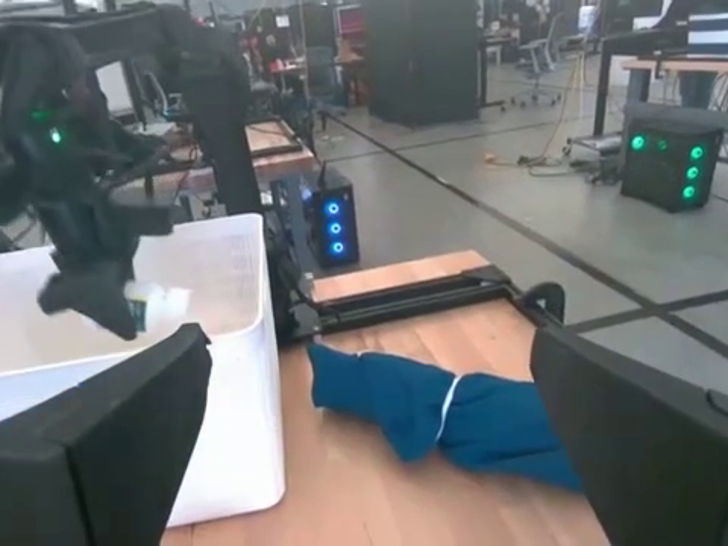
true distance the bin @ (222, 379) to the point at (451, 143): 203.2 inches
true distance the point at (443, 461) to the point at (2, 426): 20.1 inches
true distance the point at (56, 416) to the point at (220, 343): 12.7 inches
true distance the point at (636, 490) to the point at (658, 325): 94.5 inches
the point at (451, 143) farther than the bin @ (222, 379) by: 190.8 inches
